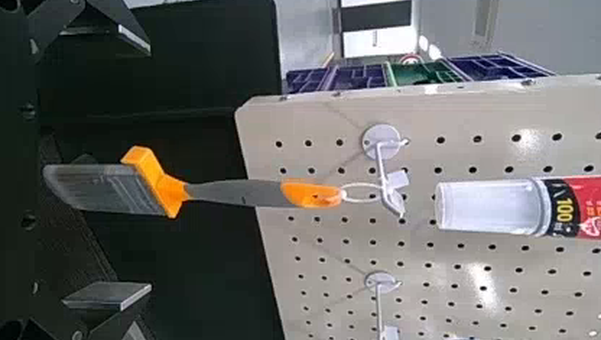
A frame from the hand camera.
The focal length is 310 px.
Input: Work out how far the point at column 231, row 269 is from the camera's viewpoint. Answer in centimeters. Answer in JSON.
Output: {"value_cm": 42.5}
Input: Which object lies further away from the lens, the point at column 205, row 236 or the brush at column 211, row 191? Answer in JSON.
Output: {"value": "point at column 205, row 236"}
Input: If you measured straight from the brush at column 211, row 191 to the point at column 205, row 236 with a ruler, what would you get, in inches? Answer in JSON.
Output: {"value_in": 7.5}
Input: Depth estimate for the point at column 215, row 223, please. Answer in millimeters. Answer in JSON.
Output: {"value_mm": 390}
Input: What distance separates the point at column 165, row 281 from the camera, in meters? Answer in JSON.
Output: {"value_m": 0.468}
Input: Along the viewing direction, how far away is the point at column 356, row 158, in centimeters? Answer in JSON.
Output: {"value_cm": 29.1}
